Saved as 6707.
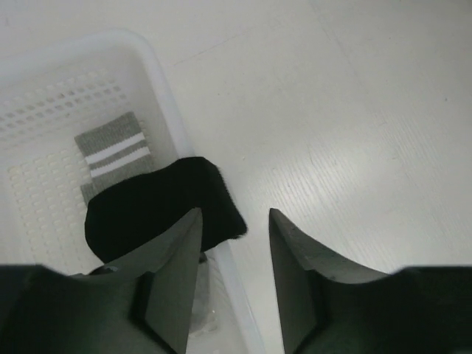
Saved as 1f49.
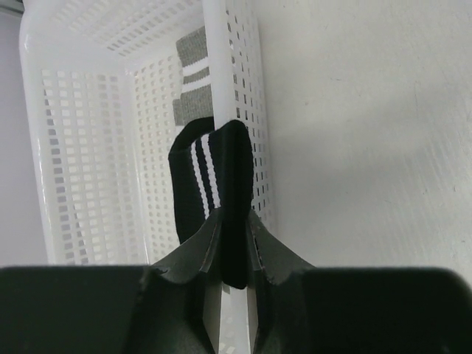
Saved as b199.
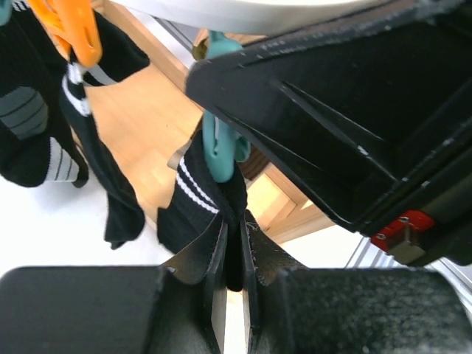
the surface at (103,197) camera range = 46.4cm.
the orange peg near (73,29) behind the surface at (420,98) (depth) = 4.0cm.
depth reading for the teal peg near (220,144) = 12.9cm.
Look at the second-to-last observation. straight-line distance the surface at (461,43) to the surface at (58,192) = 35.9cm.
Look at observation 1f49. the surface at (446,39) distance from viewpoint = 18.5cm.
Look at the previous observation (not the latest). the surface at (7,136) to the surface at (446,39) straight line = 61.3cm.
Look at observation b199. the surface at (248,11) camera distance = 9.6cm.
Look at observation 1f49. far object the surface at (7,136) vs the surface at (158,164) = The surface at (7,136).
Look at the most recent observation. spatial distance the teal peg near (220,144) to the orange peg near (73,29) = 7.6cm.
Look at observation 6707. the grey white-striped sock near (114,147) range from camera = 33.6cm.
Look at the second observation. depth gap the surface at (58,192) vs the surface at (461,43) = 11.3cm.
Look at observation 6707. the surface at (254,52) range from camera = 35.8cm.
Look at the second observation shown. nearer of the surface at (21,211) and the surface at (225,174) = The surface at (225,174).
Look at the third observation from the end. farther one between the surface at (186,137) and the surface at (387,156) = The surface at (387,156).
